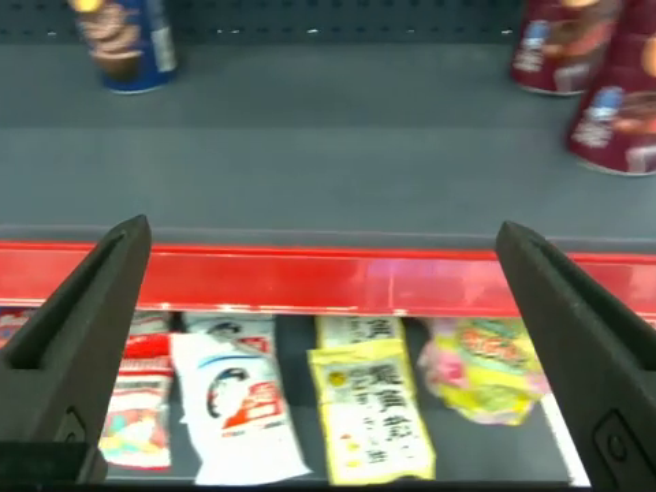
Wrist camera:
Which has the larger distance to the camera, the red-edged shelf at pixel (308, 151) or the point at (239, 469)? Return JSON.
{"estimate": "point at (239, 469)"}
How far from the camera would you say the point at (413, 175) is (mm)? Return JSON.
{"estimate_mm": 298}
Of the point at (570, 246) and the point at (606, 373), which lies nearer to the camera? Return JSON.
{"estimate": "point at (606, 373)"}
Which is closer: the point at (148, 383), the point at (522, 192)? Return JSON.
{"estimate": "point at (522, 192)"}
Range to the point at (313, 152) (mm)? Return JSON.
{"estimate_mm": 314}
what is distance between the red-edged shelf at pixel (308, 151) and the point at (570, 246)
Use mm. Return JSON.
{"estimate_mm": 171}
